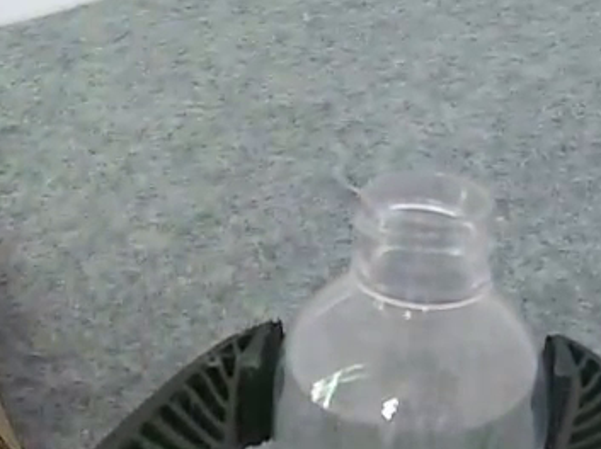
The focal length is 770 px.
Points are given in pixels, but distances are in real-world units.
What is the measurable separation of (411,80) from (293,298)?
15.8 cm

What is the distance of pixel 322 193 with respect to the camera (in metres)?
0.390

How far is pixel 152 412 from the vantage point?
0.341 ft

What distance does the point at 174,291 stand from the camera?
14.27 inches

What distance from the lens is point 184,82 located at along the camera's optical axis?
1.486 feet

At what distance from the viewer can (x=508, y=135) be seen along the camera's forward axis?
15.81 inches

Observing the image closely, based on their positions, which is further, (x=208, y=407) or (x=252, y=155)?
(x=252, y=155)

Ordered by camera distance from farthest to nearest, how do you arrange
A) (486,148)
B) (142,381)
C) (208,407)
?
(486,148)
(142,381)
(208,407)

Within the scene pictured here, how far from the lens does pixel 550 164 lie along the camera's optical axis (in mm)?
386

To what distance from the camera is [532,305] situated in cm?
33.6

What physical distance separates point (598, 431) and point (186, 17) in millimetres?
435

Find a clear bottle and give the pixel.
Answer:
[419, 230]

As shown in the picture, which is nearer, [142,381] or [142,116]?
[142,381]

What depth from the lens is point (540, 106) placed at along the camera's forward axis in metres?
0.414

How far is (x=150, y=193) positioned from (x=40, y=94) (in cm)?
10.8

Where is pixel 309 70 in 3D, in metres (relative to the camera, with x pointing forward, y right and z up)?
(0.449, 0.005, 0.090)

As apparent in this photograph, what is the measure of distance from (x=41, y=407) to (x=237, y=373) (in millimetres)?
245

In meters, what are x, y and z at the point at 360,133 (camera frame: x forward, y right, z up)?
(0.413, 0.032, 0.049)
